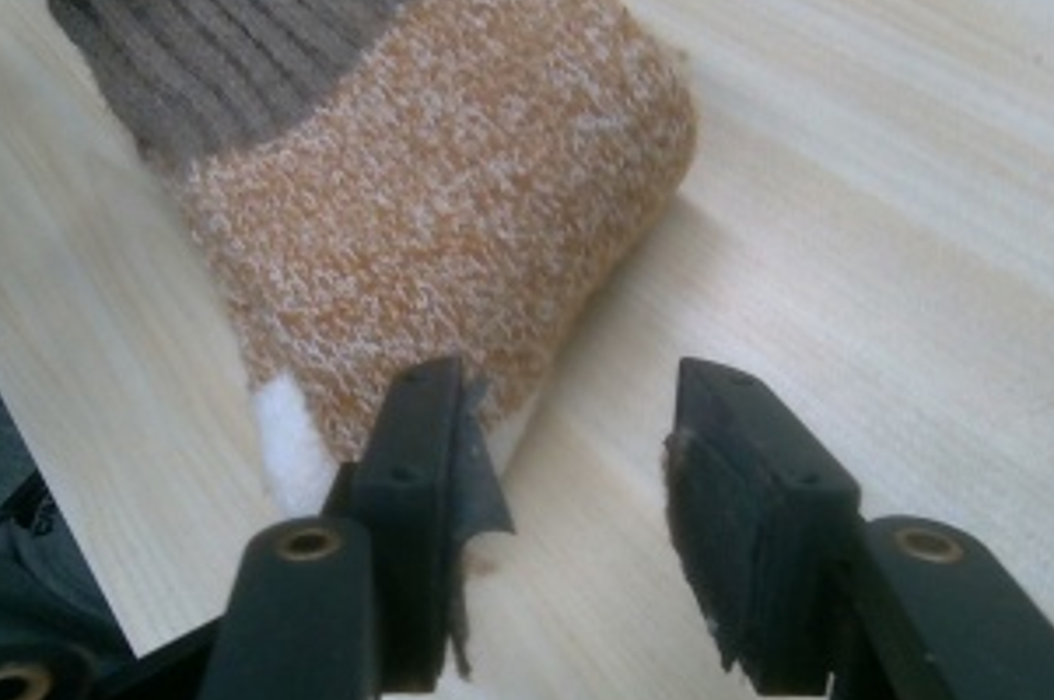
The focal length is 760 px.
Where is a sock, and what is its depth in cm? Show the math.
Pixel: (404, 113)
Endpoints: (205, 251), (658, 46)
Size in pixels = sqrt((658 - 205)^2 + (251 - 46)^2) = 497 px
Physical size: about 9.9 cm
Distance from the camera = focal length * physical size / size in pixels = 760 * 9.9 / 497 = 15.1 cm
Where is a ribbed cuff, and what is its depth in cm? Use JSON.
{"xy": [218, 33], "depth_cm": 16.5}
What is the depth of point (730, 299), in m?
0.166
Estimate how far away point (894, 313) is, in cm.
15.3
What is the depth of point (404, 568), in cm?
7.3
